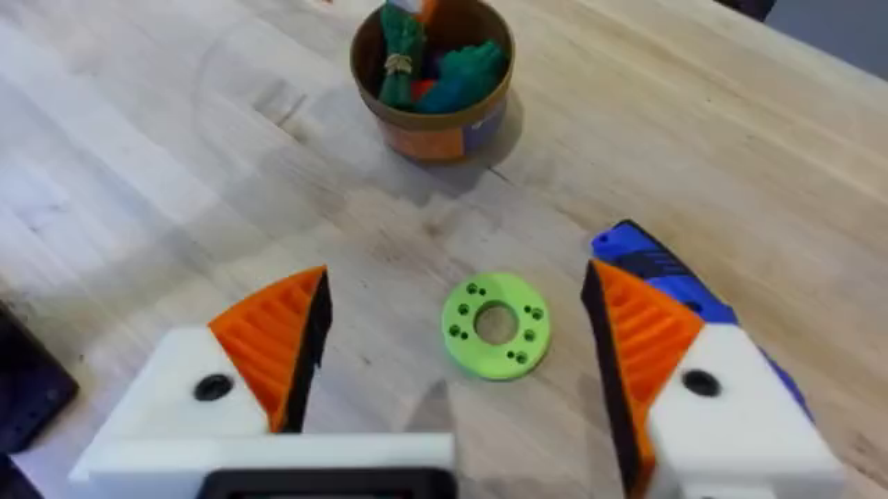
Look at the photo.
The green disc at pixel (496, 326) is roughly 8.8 cm across.
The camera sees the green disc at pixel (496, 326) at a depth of 43.2 cm.
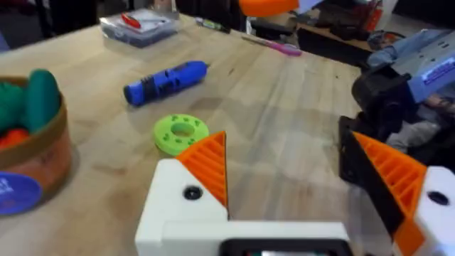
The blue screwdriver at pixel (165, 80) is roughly 4.9 cm across.
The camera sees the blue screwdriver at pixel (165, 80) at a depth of 50.3 cm.
